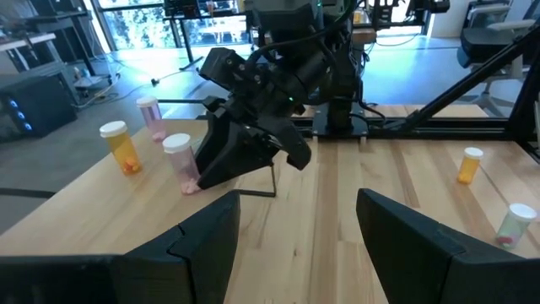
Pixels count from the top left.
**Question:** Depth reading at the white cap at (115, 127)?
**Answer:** about 319mm

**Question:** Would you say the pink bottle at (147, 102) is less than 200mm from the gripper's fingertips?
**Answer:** no

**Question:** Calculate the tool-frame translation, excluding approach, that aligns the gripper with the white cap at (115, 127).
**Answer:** left 196mm; down 24mm

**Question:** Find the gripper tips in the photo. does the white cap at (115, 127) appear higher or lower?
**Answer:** higher

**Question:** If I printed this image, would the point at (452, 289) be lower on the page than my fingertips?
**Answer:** yes

